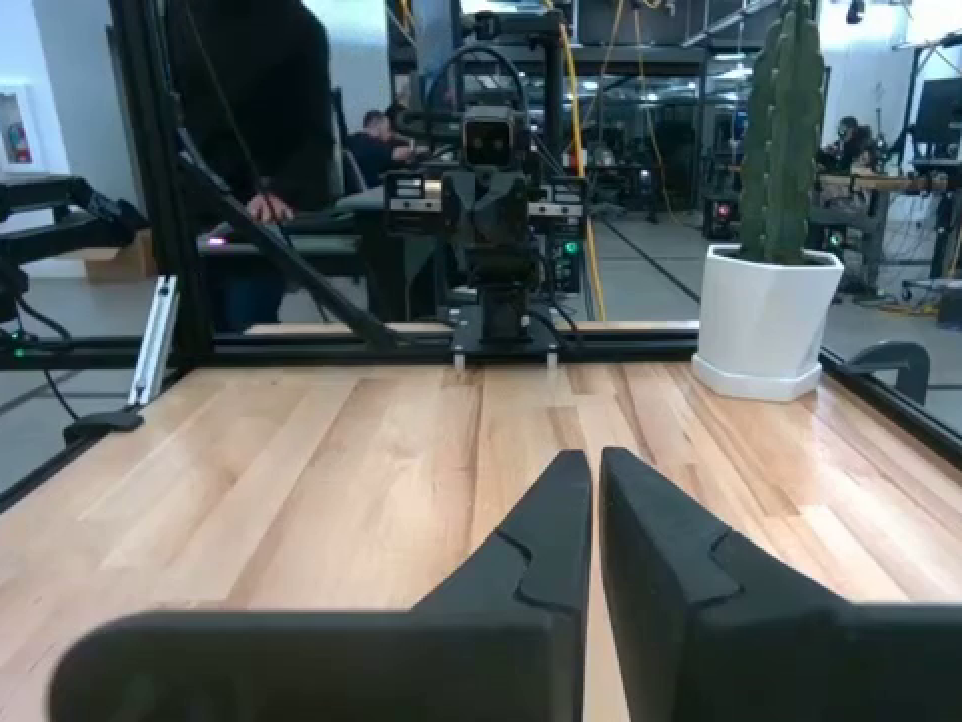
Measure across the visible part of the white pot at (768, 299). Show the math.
True size ≈ 13.4 cm
Edge pixels: (758, 397), (774, 266)
Size in the image = sqrt((774 - 758)^2 + (397 - 266)^2) = 132 px
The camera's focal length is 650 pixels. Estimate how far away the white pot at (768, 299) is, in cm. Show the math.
Depth = focal length * true size / size in the image = 650 * 13.4 / 132 = 66.0 cm
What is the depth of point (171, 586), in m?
0.382
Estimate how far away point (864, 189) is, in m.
5.147
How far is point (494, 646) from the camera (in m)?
0.034
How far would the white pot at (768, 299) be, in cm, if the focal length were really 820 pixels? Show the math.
Depth = focal length * true size / size in the image = 820 * 13.4 / 132 = 83.2 cm
